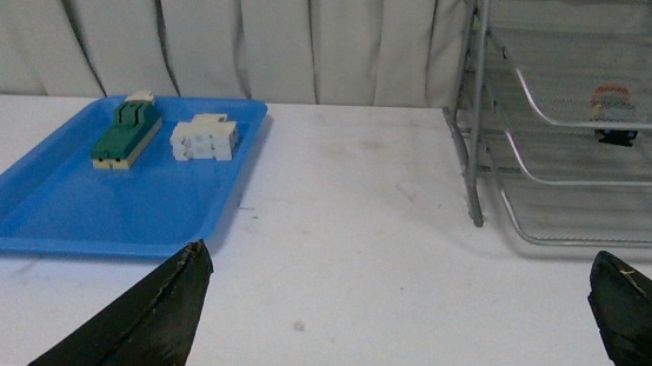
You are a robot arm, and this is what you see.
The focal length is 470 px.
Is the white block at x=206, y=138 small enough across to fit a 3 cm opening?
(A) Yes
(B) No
(B)
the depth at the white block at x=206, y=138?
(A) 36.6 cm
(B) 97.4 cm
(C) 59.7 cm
(C)
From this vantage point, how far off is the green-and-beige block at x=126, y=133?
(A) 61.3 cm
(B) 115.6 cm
(A)
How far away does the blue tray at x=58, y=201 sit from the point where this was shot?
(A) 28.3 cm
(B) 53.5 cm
(B)
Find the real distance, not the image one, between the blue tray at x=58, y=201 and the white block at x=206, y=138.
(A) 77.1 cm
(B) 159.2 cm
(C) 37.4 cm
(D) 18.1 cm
(D)
